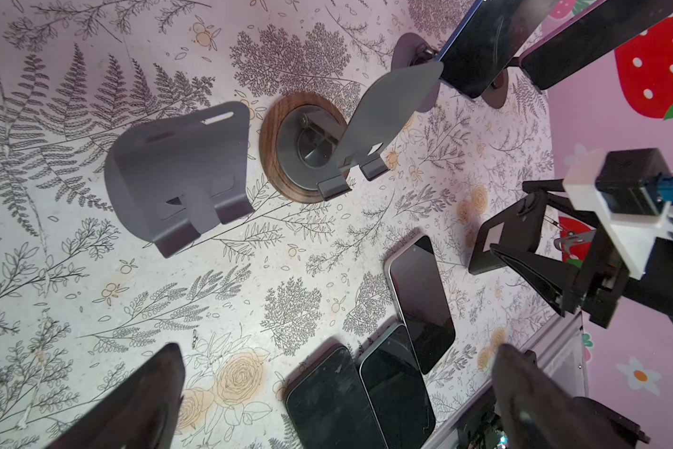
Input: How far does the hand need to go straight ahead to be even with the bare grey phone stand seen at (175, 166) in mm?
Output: 74
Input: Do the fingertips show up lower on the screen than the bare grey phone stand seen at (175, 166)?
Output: yes
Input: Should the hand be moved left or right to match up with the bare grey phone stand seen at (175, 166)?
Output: left
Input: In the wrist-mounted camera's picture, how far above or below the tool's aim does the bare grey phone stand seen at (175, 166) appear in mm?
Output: 27 up
